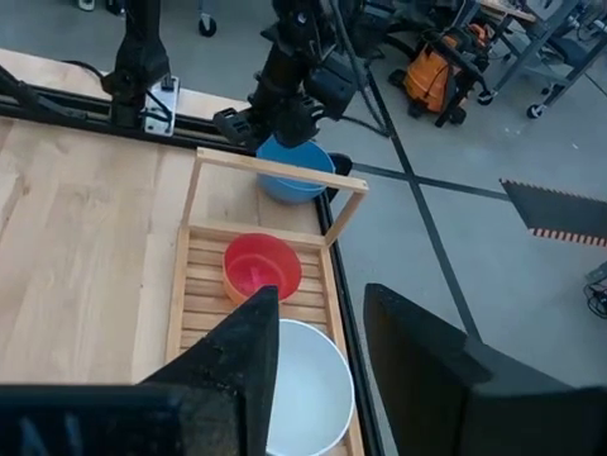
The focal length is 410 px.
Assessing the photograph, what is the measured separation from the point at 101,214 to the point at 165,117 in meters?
0.24

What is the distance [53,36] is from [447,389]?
277.7 centimetres

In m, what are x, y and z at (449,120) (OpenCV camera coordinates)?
(1.062, -0.781, 3.047)

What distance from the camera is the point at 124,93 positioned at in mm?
648

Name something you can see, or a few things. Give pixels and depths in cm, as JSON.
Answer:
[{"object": "blue bowl", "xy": [292, 191], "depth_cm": 73.0}, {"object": "red bowl", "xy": [261, 265], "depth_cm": 64.0}]

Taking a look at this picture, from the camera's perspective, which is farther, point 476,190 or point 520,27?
point 520,27

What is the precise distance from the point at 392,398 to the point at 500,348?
2050mm

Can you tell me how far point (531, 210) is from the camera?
268.3 cm

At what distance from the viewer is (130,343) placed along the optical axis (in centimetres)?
50.8

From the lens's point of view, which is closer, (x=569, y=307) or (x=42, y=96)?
(x=42, y=96)

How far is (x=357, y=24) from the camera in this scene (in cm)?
271.1

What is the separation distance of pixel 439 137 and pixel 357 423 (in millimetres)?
2630

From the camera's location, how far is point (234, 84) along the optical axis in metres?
2.46

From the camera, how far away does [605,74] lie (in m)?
5.27

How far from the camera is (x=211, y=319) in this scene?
0.56 meters

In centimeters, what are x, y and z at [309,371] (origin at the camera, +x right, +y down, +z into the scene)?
(0.6, 17.2, 49.0)

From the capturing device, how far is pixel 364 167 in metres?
2.36

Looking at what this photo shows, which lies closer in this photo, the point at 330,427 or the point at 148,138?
the point at 330,427
